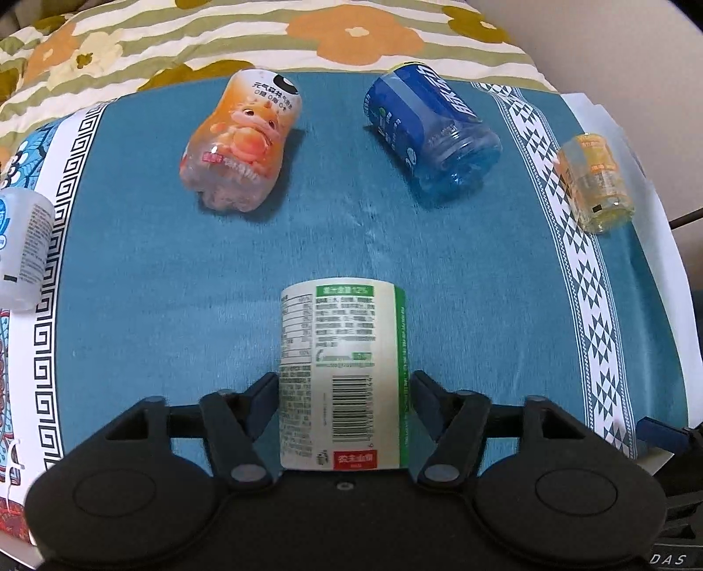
The segment joining the surface at (x=516, y=287) and the surface at (x=285, y=56) has a length of 573 mm.
Looking through the camera, the surface at (x=128, y=347) is about 171 mm away.
The surface at (x=367, y=52) appears at a camera distance of 503 mm.
The real-world distance between the surface at (x=128, y=347) and the surface at (x=486, y=75) is approximately 736 mm.
